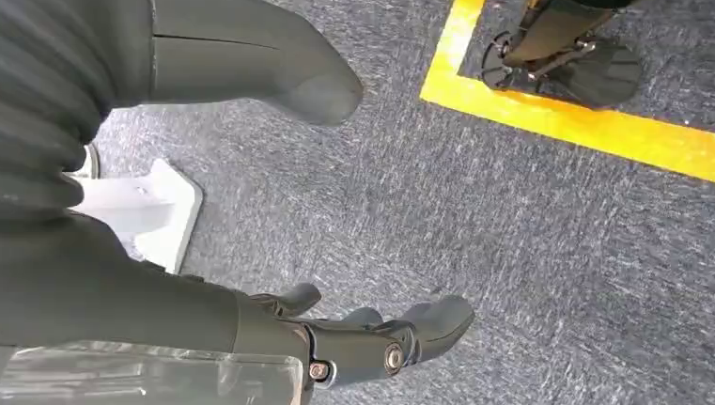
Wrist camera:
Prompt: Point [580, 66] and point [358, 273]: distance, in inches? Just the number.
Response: 21.5

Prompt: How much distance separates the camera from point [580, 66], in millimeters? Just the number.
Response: 605

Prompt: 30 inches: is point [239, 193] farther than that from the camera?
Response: yes

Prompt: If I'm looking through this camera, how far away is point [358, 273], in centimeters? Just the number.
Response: 85.0

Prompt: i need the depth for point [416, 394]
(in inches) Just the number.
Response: 29.8

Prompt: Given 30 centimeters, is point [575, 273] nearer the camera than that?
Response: no

